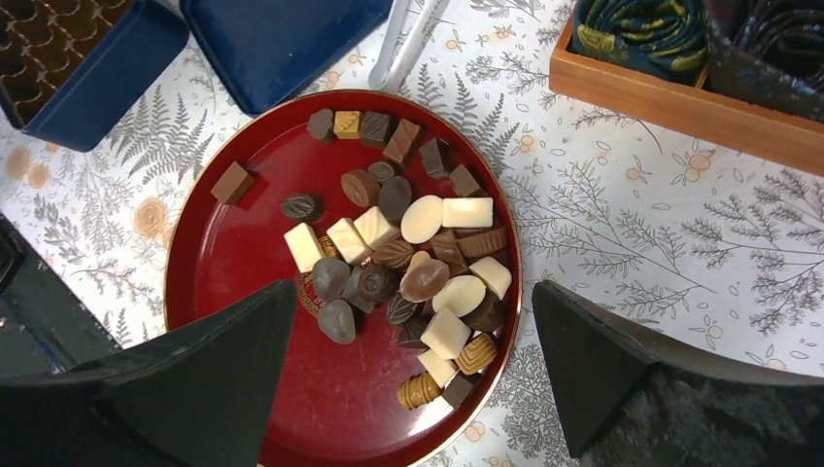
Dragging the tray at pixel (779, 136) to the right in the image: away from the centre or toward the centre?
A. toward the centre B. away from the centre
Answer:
B
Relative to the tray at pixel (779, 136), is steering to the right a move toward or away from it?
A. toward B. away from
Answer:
A
